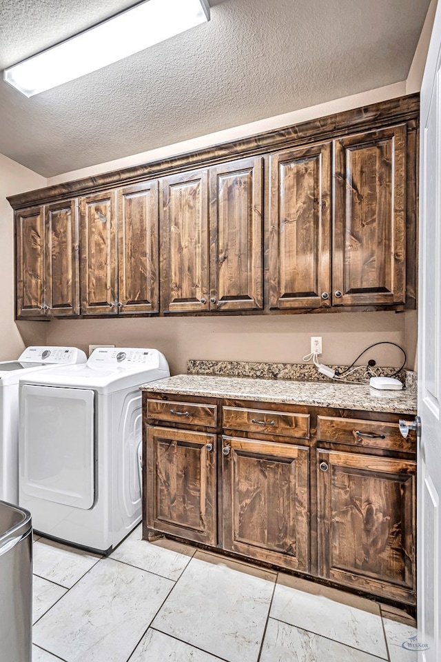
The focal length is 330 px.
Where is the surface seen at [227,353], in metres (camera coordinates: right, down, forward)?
(0.05, 0.16, 2.40)

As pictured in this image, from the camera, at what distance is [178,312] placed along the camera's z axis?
2.19 meters

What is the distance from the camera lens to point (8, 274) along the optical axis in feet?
9.05

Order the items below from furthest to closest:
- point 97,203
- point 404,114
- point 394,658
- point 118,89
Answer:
point 97,203
point 118,89
point 404,114
point 394,658

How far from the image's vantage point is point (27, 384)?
2020 mm

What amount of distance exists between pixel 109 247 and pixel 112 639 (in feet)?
7.15

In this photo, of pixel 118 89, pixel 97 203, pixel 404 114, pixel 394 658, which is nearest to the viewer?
pixel 394 658

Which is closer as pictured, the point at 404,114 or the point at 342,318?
the point at 404,114

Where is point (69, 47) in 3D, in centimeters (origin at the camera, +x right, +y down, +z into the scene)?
(-76, -143, 166)

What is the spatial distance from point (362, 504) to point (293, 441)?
0.39 meters

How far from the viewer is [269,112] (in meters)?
2.22

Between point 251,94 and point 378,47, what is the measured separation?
0.71 metres

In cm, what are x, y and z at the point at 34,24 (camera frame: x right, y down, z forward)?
(-88, -145, 156)

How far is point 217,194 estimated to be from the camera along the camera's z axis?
2.05 m

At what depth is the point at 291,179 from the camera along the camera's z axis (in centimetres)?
188

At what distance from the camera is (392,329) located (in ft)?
6.52

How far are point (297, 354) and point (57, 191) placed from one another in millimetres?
2228

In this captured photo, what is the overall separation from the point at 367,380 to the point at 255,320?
816mm

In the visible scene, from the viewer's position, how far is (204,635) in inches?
53.8

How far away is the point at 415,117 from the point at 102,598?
2.76 m

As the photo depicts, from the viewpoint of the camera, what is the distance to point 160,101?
6.77 ft

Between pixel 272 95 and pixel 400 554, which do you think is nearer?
pixel 400 554

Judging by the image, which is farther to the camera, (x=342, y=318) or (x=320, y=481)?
(x=342, y=318)
